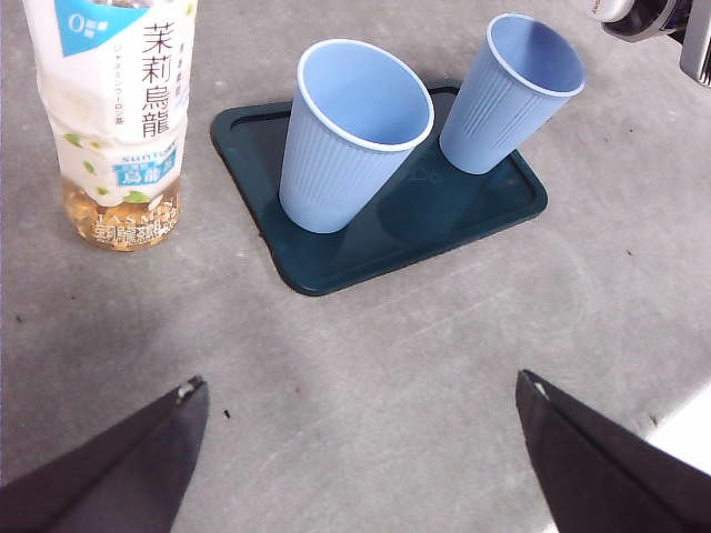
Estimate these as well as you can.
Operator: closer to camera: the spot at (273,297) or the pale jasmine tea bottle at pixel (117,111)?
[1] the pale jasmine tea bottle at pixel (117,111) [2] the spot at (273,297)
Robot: [1] the pale jasmine tea bottle at pixel (117,111)
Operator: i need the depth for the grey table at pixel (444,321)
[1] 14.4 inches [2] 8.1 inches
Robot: [1] 14.4 inches
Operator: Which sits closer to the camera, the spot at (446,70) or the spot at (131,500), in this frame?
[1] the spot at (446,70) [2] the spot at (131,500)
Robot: [2] the spot at (131,500)
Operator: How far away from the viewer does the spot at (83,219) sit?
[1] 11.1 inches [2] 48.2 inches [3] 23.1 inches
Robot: [1] 11.1 inches
